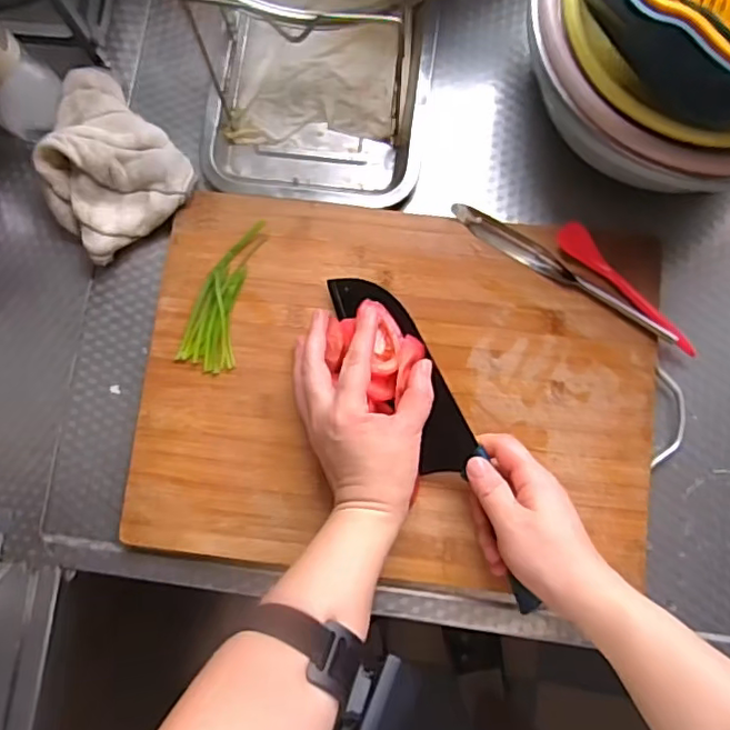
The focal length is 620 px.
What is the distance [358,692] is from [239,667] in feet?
0.27

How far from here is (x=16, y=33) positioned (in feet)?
1.62

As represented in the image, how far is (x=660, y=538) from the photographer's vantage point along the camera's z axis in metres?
0.50

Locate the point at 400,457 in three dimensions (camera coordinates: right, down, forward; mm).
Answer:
(24, 63, 424)

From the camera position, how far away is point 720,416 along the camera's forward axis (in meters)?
0.51

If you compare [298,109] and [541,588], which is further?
[298,109]

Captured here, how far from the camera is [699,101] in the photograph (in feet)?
1.39

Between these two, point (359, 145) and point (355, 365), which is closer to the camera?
point (355, 365)

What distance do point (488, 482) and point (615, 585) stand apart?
99 mm

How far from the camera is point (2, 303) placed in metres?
0.53

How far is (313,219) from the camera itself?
518mm

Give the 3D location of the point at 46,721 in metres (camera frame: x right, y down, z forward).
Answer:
(-0.260, 0.291, 0.504)

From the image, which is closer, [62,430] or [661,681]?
[661,681]

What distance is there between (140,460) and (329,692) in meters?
0.24

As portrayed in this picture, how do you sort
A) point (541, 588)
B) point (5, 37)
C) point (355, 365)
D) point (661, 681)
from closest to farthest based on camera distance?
point (661, 681)
point (541, 588)
point (355, 365)
point (5, 37)

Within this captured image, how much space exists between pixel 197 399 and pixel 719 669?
1.271 feet

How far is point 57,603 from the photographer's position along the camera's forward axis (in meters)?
0.50

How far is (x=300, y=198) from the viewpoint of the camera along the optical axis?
52.9 cm

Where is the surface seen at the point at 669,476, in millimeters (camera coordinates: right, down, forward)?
(244, 89, 501)

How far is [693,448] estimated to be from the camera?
50.3cm

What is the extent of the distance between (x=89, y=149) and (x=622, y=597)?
1.652ft

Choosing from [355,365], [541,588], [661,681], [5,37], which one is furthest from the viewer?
[5,37]

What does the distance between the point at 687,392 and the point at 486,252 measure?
198mm
